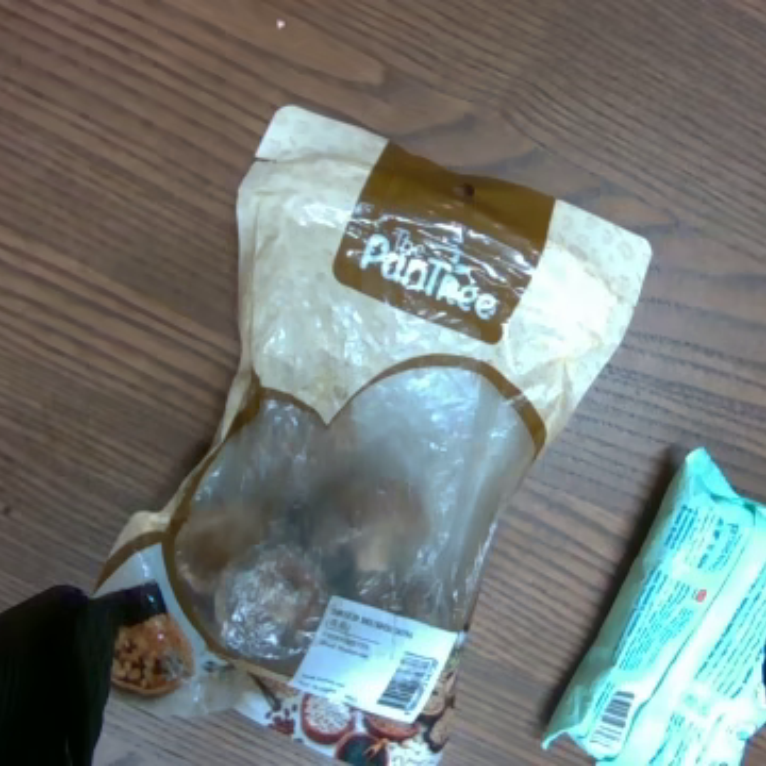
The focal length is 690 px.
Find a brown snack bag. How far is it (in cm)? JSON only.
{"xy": [441, 288], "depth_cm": 25.2}
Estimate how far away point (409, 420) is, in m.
0.25
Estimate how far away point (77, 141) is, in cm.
26.2
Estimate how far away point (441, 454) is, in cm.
25.1
